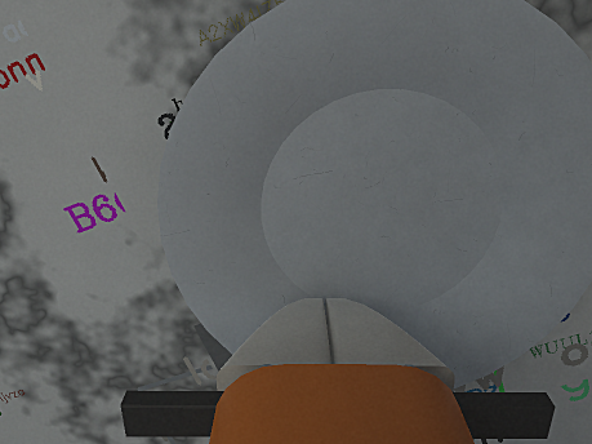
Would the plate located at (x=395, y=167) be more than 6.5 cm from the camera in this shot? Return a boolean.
True

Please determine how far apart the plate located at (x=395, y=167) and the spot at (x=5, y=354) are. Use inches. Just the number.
6.5

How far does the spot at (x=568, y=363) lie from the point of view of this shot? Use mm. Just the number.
198

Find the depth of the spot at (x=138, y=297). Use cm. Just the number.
18.6

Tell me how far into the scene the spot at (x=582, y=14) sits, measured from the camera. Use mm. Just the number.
147

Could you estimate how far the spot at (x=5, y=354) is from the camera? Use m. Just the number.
0.196

